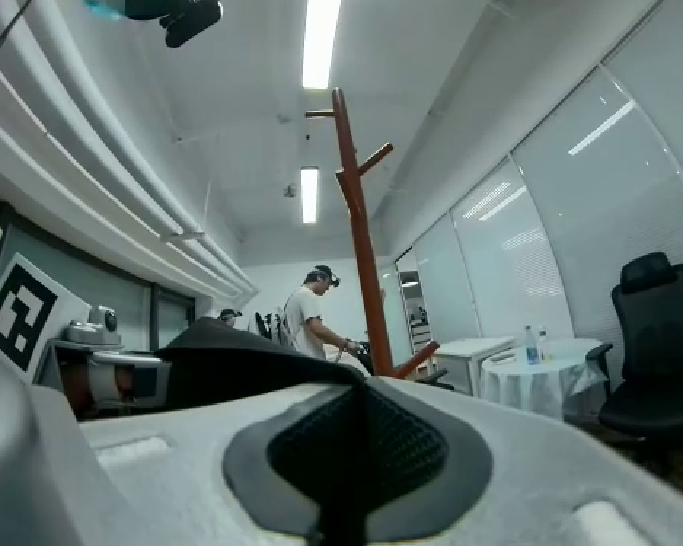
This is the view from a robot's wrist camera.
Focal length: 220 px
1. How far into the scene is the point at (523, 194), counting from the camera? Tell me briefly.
It's roughly 1.54 meters from the lens.
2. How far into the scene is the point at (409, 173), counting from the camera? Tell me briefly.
It's roughly 3.52 meters from the lens.
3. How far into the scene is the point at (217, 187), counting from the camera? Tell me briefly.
It's roughly 3.00 meters from the lens.
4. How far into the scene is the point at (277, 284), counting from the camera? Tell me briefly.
It's roughly 4.26 meters from the lens.
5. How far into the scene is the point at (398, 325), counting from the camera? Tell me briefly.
It's roughly 4.36 meters from the lens.
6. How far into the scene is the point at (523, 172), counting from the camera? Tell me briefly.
It's roughly 1.50 meters from the lens.
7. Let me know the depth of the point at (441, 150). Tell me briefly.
2.59 meters or so.
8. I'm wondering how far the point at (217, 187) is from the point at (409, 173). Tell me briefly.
Roughly 3.15 meters in a straight line.
